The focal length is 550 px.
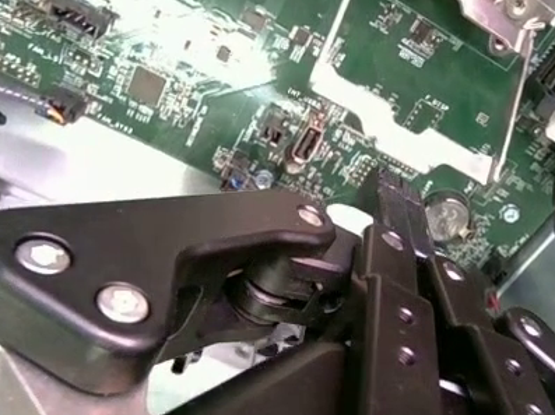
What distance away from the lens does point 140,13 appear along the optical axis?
194 mm

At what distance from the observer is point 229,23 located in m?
0.193

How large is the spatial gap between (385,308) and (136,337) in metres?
0.042

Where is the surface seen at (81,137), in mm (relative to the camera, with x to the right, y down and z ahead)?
(-77, -27, 234)

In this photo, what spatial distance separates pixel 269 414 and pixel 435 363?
0.030 metres

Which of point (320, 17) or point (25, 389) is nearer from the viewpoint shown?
point (25, 389)

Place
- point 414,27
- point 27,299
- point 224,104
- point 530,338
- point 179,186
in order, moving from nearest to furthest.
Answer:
1. point 27,299
2. point 530,338
3. point 414,27
4. point 224,104
5. point 179,186

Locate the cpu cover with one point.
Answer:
[406, 129]

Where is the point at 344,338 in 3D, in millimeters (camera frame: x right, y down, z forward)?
(12, 24, 99)

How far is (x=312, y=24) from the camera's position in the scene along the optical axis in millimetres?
190

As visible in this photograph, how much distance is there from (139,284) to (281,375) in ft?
0.077

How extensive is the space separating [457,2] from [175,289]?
0.148 m

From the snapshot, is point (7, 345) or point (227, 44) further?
point (227, 44)

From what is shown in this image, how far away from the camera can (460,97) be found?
19.7cm

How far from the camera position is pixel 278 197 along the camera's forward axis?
118 millimetres

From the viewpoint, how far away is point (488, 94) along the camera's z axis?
0.643 ft

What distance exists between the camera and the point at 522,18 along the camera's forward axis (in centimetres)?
17.7

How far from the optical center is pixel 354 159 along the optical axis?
0.214m
